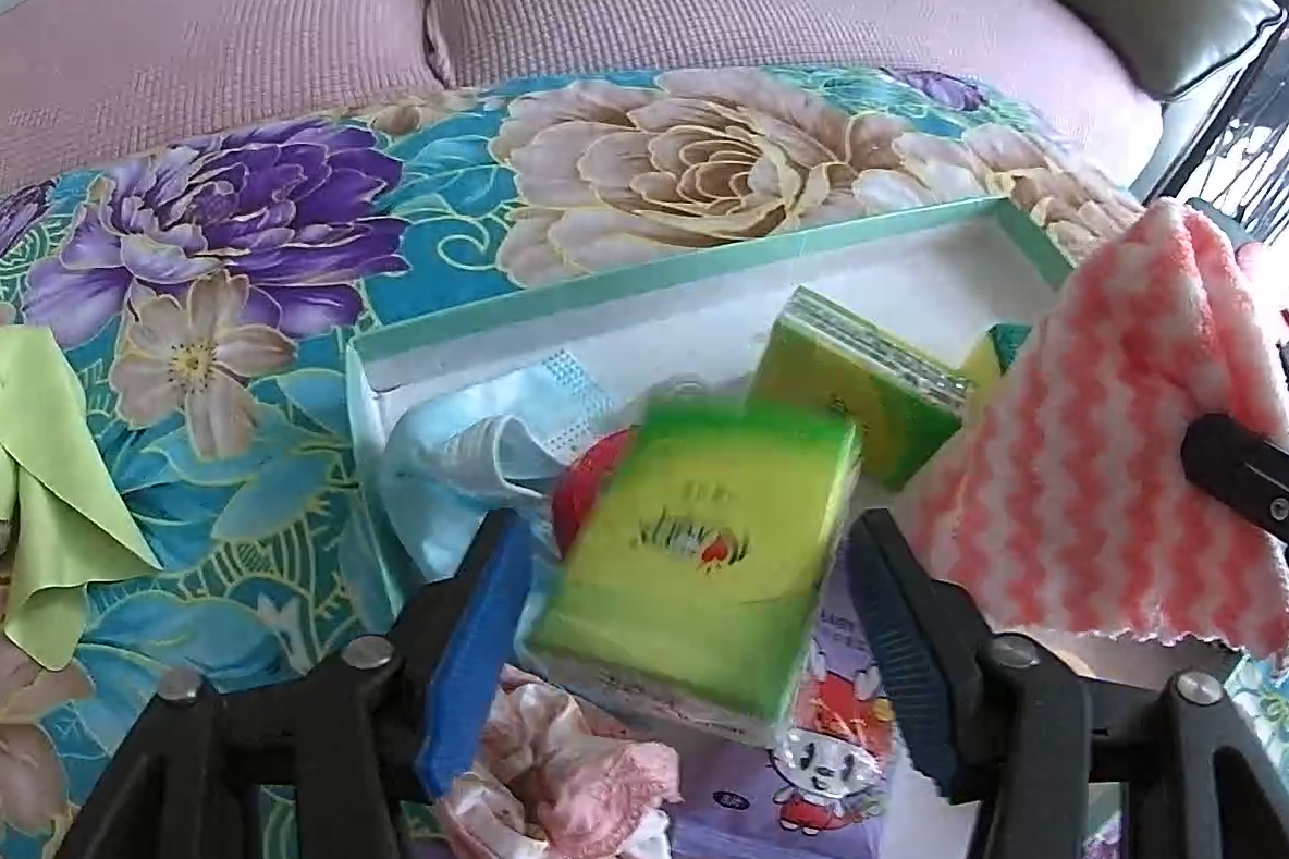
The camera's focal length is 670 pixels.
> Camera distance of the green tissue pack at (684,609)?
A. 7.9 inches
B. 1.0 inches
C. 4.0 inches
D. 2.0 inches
C
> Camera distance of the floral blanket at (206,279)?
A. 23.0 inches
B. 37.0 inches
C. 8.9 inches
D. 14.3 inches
C
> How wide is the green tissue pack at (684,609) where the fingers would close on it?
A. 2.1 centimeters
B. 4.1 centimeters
B
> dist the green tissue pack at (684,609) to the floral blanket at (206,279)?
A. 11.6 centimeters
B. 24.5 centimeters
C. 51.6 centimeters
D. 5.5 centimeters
B
